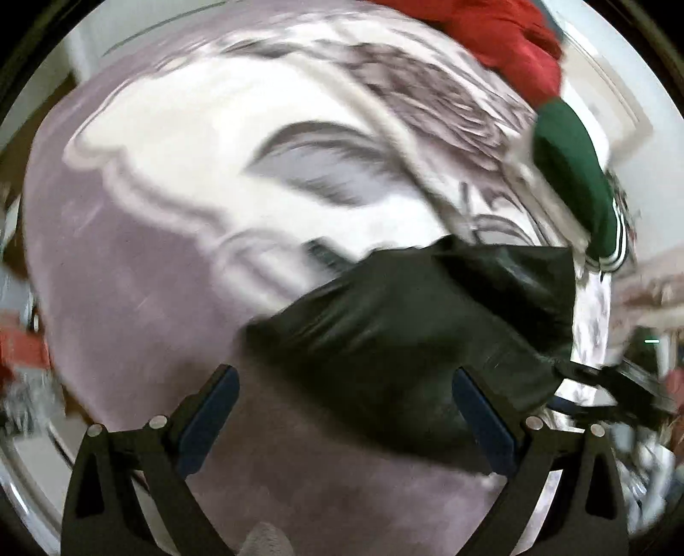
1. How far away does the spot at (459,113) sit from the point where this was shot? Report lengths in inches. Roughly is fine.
About 17 in.
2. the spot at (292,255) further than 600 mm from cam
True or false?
False
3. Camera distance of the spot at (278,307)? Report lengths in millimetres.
Somewhere near 238 mm.
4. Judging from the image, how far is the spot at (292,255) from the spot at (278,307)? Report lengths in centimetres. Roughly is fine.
Roughly 5 cm.
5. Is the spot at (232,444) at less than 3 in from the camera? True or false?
False
